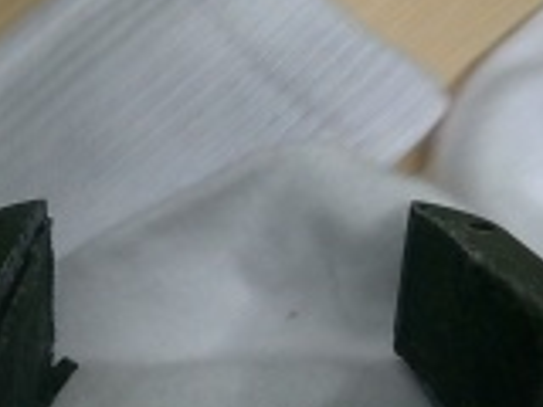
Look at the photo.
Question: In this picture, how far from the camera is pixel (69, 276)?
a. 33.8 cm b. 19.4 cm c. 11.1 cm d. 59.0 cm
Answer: c.

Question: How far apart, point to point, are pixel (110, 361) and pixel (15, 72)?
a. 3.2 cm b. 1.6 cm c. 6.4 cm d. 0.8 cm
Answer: c.

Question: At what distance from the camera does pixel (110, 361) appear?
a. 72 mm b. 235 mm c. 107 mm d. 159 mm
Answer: c.

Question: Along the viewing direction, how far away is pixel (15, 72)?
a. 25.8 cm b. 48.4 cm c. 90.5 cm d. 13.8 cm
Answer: d.

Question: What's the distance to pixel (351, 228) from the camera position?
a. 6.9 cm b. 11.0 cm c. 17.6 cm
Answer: b.

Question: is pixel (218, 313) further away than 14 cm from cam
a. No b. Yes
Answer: a.

